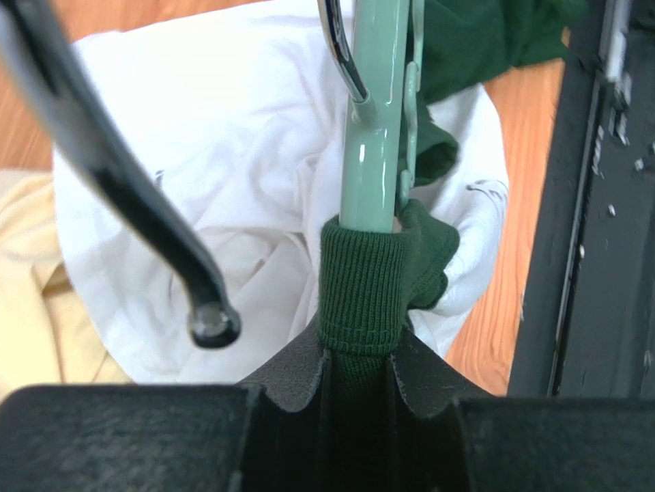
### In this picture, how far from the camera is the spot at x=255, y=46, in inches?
15.3

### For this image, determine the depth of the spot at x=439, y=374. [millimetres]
83

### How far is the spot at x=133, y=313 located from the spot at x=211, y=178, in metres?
0.118

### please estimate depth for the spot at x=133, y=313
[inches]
13.5

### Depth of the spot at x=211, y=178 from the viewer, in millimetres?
347

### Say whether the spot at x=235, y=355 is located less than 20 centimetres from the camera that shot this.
no

